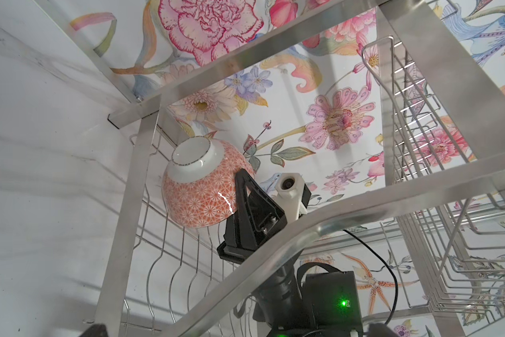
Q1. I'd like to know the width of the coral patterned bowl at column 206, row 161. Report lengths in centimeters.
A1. approx. 8.1 centimeters

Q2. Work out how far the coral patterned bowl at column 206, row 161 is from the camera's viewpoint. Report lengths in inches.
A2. approx. 11.3 inches

